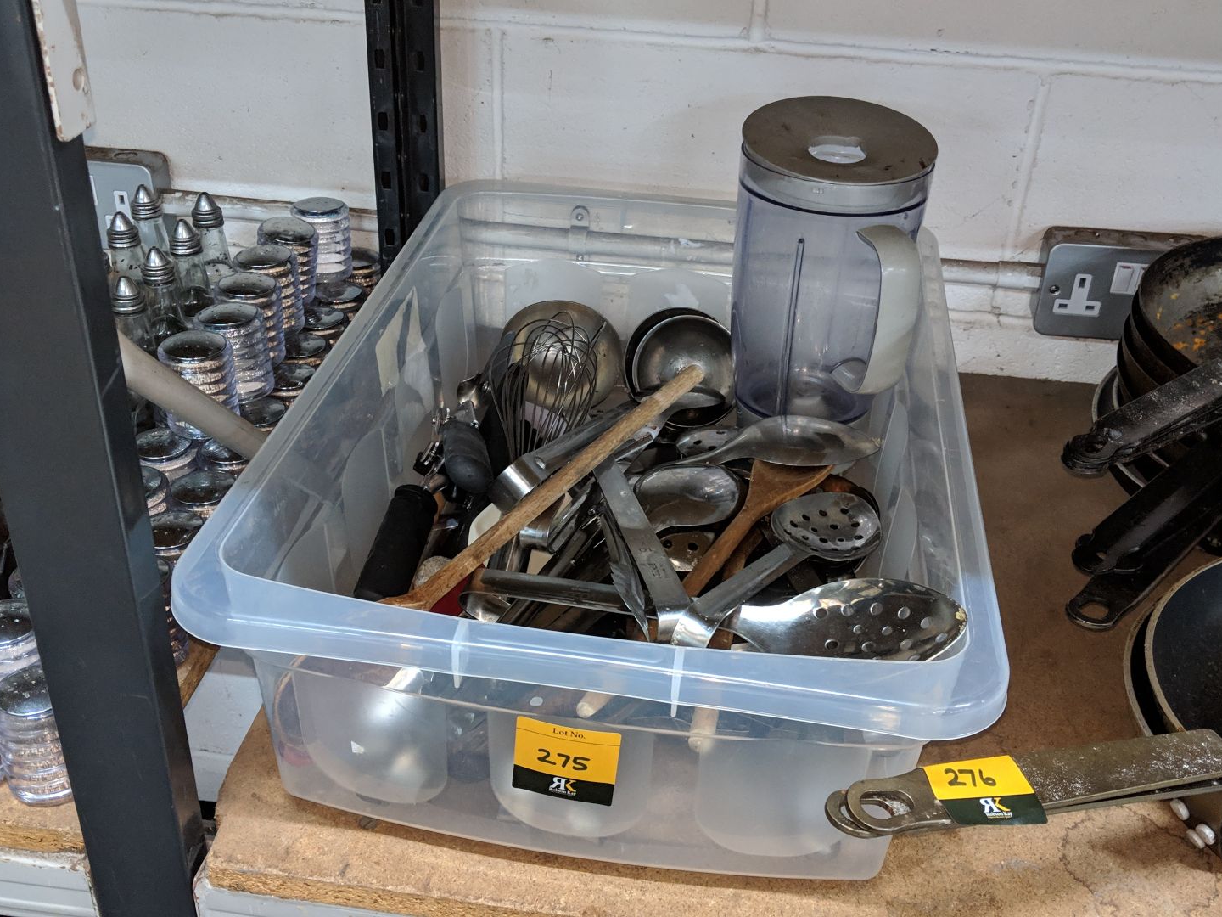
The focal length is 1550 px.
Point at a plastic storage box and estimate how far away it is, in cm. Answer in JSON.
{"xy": [532, 686], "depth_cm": 77.1}
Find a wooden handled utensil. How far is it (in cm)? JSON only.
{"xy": [546, 493], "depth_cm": 87.1}
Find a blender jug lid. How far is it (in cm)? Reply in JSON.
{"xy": [838, 154], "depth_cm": 101.3}
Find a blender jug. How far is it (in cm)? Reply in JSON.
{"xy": [825, 253], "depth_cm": 105.5}
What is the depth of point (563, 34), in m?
1.178
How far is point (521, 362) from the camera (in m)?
1.095
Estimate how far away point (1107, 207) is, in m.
1.197
